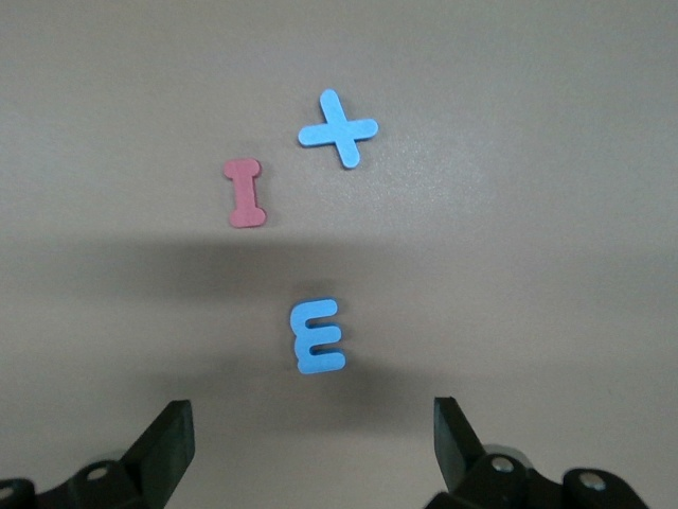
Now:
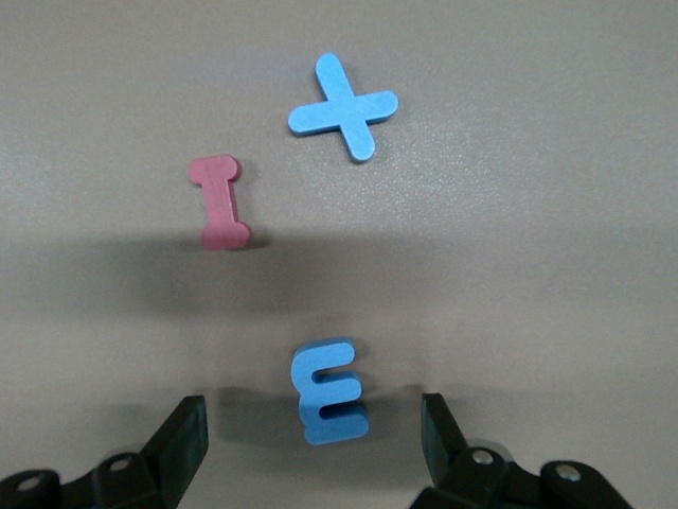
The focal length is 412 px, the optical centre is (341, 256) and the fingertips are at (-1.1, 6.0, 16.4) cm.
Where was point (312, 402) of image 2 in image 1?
[305, 342]
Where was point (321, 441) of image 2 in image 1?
[310, 371]
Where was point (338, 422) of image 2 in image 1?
[323, 357]
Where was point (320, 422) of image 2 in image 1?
[310, 357]
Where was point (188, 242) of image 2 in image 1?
[219, 221]
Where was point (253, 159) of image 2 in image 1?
[271, 162]
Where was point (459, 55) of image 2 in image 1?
[424, 94]
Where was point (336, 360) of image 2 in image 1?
[324, 311]
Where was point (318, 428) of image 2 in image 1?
[308, 361]
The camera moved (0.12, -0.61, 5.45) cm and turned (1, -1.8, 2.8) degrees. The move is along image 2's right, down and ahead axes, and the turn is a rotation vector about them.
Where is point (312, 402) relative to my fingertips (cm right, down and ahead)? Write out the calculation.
In image 1: (305, 342)
Lens distortion: small
Without the rotation = (305, 342) rotated by (-1, 1.8, -2.8) degrees = (322, 351)
Shift in y = 351 - 402 = -51 px
Pixels from centre = 351 - 256 = 95 px
Depth = (focal length * move down - pixels from centre * move ahead) / shift = (412 * (-0.61) - 95 * 5.45) / (-51) = (-251.32 - 517.75) / (-51) = -769.07 / (-51) = 15.1 cm
Right of the camera = (x - centre x) * depth / focal length = (312 - 341) * 15.1 / 412 = -1.1 cm
Down from the camera = (y - centre y) * depth / focal length = (402 - 256) * 15.1 / 412 = 5.4 cm
From the fingertips = (right, down, depth) - fingertips = (-1.1, 5.4, 15.1) - (-1.1, 6.0, 16.4) = (0.0, -0.6, -1.3) cm
Is that point where the fingertips would close? yes
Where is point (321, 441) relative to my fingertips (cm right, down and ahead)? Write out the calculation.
In image 1: (310, 371)
Lens distortion: small
Without the rotation = (310, 371) rotated by (-1, 1.8, -2.8) degrees = (329, 380)
Shift in y = 380 - 441 = -61 px
Pixels from centre = 380 - 256 = 124 px
Depth = (focal length * move down - pixels from centre * move ahead) / shift = (412 * (-0.61) - 124 * 5.45) / (-61) = (-251.32 - 675.8) / (-61) = -927.12 / (-61) = 15.2 cm
Right of the camera = (x - centre x) * depth / focal length = (321 - 341) * 15.2 / 412 = -0.7 cm
Down from the camera = (y - centre y) * depth / focal length = (441 - 256) * 15.2 / 412 = 6.8 cm
From the fingertips = (right, down, depth) - fingertips = (-0.7, 6.8, 15.2) - (-1.1, 6.0, 16.4) = (0.4, 0.8, -1.2) cm
Is that point where the fingertips would close? yes
